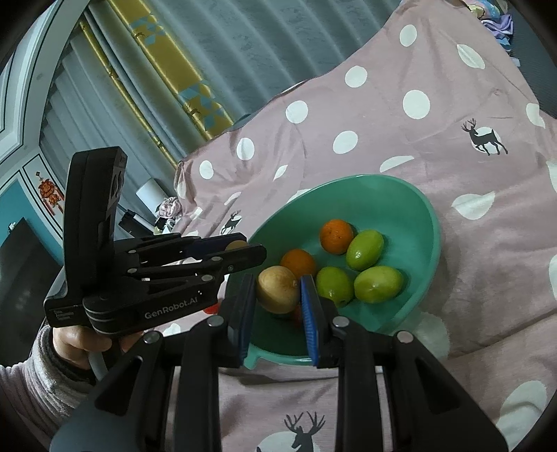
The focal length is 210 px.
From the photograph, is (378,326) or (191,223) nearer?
(378,326)

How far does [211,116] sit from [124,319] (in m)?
1.165

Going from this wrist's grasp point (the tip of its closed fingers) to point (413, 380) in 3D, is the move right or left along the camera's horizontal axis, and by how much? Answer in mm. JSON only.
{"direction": "right", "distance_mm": 39}

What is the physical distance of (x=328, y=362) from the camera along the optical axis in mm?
64

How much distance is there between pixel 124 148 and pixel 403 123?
65.85 inches

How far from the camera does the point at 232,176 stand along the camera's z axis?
69.4cm

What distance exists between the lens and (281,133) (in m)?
0.576

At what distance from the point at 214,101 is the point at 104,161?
3.782 ft

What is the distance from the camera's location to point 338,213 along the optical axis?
261 millimetres

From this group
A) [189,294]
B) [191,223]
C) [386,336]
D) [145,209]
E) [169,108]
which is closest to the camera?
[386,336]

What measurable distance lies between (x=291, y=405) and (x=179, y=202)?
0.843m

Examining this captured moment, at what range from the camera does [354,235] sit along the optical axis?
0.830 ft

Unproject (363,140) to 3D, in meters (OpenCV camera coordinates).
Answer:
(0.191, -0.198, 0.435)

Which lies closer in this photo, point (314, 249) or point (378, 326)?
point (378, 326)

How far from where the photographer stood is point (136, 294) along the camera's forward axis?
0.094 metres

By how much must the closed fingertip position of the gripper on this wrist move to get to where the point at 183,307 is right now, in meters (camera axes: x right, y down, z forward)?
(-0.056, 0.010, -0.022)

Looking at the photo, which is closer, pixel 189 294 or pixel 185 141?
pixel 189 294

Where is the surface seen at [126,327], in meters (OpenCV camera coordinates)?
(-0.082, 0.054, 0.082)

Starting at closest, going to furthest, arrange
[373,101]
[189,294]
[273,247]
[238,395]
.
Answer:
[189,294] → [238,395] → [273,247] → [373,101]

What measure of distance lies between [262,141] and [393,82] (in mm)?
410

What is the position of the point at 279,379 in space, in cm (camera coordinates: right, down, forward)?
(-0.1, 14.6, 16.6)

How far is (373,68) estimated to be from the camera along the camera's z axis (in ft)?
1.262

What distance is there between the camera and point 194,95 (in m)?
0.928

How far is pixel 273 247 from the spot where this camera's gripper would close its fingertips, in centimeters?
13.9

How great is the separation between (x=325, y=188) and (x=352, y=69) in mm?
430

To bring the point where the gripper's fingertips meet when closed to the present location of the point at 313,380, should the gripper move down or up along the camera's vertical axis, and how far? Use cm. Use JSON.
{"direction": "down", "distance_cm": 10.0}

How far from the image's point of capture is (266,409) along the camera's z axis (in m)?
0.136
